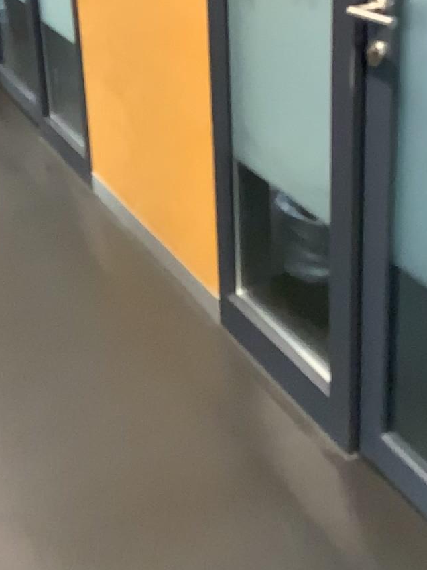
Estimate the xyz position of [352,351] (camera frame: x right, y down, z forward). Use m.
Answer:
(0.29, 0.14, 2.28)

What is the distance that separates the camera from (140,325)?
291 centimetres

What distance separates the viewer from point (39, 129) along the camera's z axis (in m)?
4.25

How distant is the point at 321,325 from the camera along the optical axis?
8.48 ft

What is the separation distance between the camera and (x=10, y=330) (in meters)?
2.91

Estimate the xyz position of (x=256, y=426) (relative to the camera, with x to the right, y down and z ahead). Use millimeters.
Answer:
(98, 323, 2497)

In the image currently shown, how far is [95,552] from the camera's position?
2149 millimetres

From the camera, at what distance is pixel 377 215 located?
212cm

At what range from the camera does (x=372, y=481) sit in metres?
2.33

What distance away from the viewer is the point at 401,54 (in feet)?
6.36

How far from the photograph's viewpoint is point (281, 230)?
271 centimetres

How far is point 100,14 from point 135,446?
1452mm

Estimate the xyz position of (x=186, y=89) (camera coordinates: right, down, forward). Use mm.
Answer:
(-72, -510, 2742)
